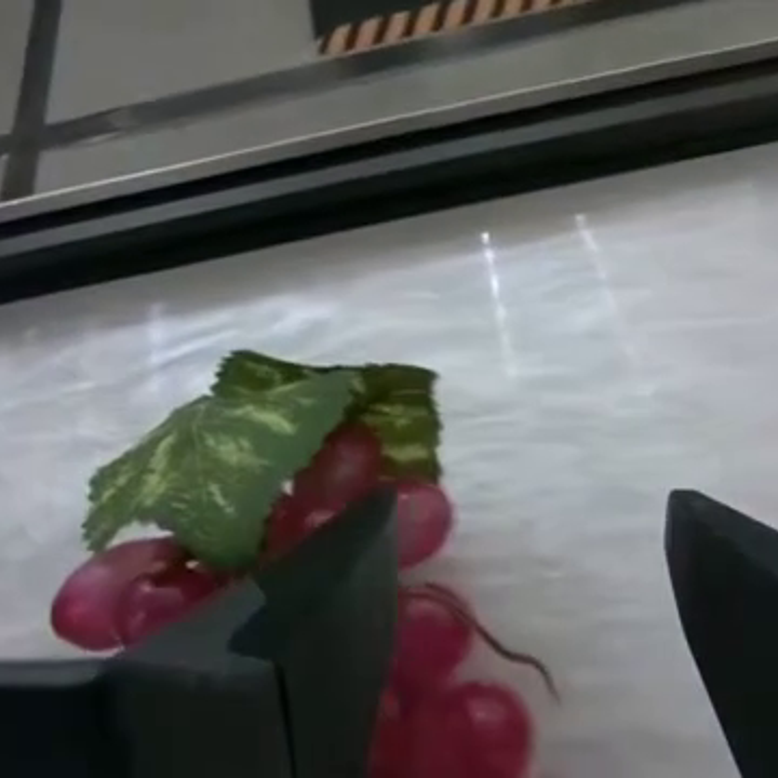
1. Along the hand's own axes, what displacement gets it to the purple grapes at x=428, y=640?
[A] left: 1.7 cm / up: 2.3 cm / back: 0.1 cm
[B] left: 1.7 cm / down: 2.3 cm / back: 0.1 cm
B
